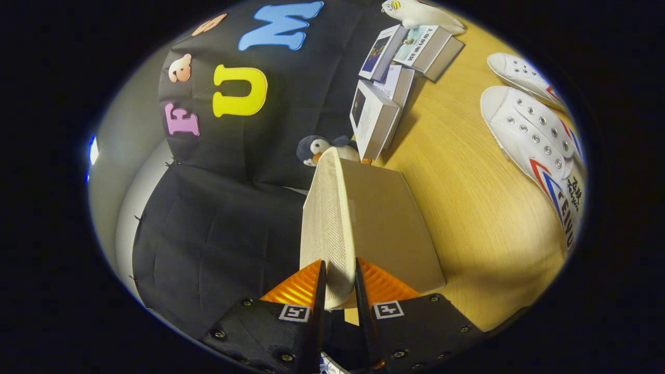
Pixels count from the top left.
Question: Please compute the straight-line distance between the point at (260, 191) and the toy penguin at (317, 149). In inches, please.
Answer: 30.6 inches.

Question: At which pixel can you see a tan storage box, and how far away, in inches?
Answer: (389, 228), 8.1 inches

